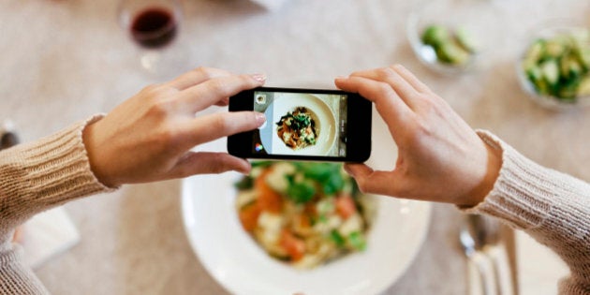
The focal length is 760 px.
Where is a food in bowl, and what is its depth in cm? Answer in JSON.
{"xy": [304, 211], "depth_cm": 78.0}
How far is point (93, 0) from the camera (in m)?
0.886
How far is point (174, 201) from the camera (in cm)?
80.4
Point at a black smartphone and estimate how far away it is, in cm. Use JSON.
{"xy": [304, 125], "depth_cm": 62.8}
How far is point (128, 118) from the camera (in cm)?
59.5
